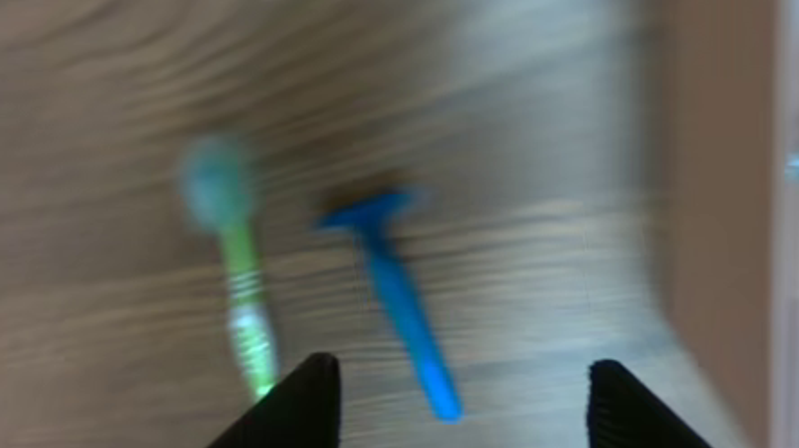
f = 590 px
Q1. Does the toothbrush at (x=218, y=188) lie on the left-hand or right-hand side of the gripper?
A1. left

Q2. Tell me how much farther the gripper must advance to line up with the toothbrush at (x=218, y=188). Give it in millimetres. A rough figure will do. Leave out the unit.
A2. 135

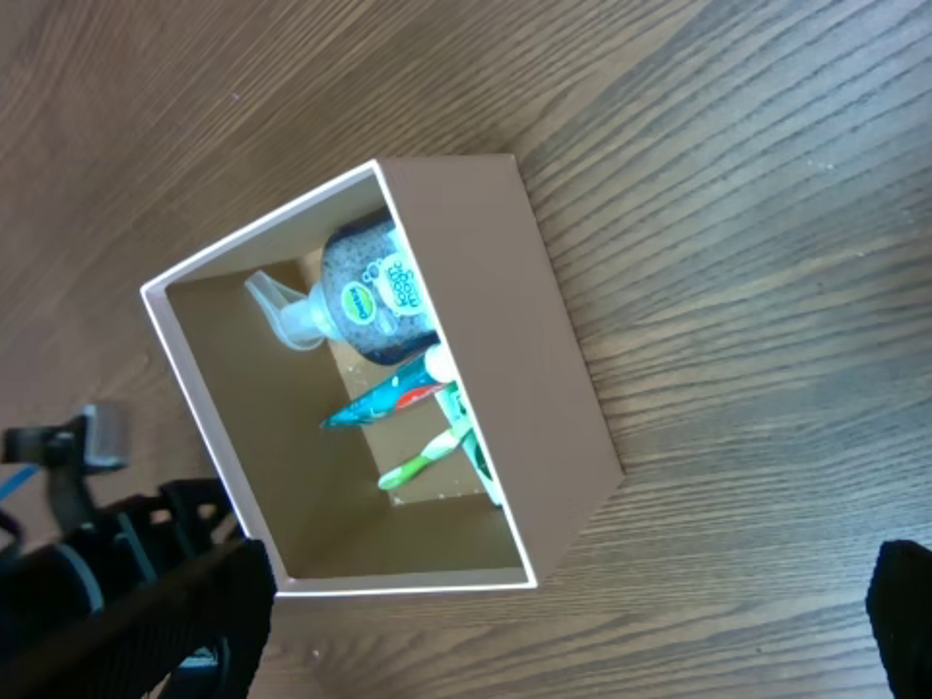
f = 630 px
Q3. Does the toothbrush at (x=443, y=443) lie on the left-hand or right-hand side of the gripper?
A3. left

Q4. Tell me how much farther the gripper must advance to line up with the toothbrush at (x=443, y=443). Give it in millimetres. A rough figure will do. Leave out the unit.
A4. 249

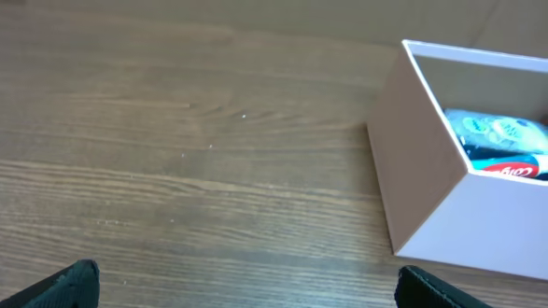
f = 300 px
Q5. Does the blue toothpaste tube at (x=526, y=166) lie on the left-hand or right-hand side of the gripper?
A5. right

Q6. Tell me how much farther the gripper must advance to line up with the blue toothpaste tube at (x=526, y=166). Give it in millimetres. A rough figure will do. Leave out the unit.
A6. 173

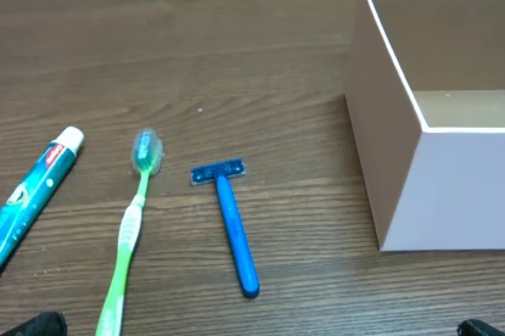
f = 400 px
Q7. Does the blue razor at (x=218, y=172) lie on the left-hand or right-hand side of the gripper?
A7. left

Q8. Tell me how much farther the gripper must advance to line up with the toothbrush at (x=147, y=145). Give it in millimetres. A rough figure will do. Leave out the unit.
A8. 221

